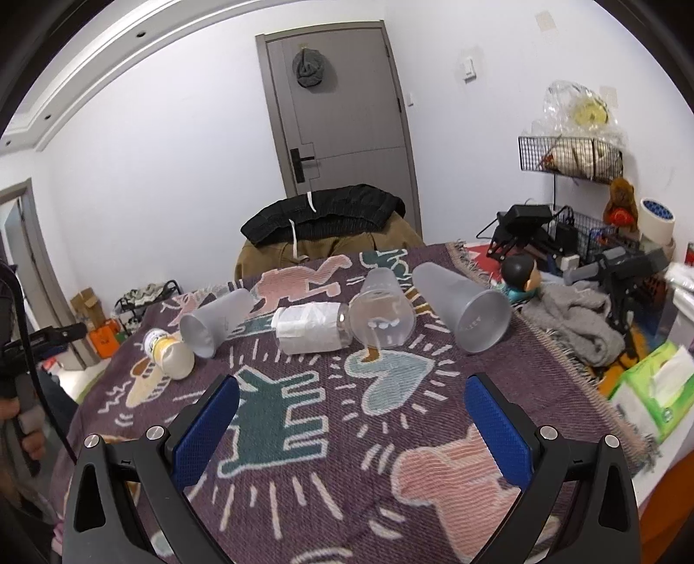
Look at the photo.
Question: Reading the image from left to right, which do you come to first, the lemon cup at x=169, y=354 or the large frosted cup at x=462, y=313?
Answer: the lemon cup

Question: If a reach ended at the lemon cup at x=169, y=354 instead of the figurine, which way must the arm go to fix it, right or left?
Answer: right

Question: The wrapped cup at x=310, y=328 is not as close as the large frosted cup at x=462, y=313 to which side edge of the photo, left or right?
Answer: right

